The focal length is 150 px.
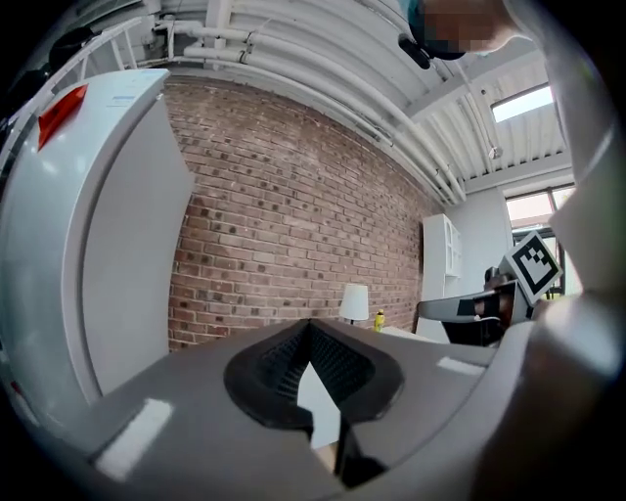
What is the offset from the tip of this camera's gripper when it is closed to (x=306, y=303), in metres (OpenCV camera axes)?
(-0.038, 0.281, 0.760)

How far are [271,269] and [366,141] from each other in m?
1.625

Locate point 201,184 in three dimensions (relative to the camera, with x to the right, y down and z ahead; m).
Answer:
(-0.582, -0.346, 0.645)

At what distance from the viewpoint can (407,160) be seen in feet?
4.856

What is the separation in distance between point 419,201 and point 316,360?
2416mm

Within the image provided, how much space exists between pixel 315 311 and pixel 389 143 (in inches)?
70.64

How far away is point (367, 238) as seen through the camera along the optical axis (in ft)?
3.810

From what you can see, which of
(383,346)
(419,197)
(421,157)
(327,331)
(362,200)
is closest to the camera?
(383,346)

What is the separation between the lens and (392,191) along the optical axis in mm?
1438

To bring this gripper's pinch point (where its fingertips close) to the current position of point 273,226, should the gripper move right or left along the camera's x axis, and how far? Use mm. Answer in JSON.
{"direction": "left", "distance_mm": 223}

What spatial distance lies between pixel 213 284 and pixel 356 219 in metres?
1.046

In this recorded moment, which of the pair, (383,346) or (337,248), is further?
(337,248)

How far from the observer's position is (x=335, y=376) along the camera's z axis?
7.5cm

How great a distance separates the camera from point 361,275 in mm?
1097

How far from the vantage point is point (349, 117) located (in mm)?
1142

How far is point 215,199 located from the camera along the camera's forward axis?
2.225 feet

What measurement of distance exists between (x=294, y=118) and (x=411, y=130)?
1.163 m

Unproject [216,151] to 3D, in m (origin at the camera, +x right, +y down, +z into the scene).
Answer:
(-0.553, -0.573, 0.682)

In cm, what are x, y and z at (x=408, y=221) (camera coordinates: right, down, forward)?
(113.7, -32.4, 154.1)

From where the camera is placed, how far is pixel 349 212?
42.94 inches

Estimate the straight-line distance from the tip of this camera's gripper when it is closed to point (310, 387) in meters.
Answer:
0.563

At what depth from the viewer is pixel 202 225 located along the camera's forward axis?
644mm

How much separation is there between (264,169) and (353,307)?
36.72 inches

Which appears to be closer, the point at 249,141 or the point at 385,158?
the point at 249,141

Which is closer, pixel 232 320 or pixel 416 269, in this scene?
pixel 232 320

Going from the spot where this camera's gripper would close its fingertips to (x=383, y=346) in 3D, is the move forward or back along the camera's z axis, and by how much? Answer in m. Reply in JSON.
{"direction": "back", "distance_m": 0.045}

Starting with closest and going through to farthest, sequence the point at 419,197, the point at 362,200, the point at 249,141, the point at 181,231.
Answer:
the point at 181,231 → the point at 249,141 → the point at 362,200 → the point at 419,197
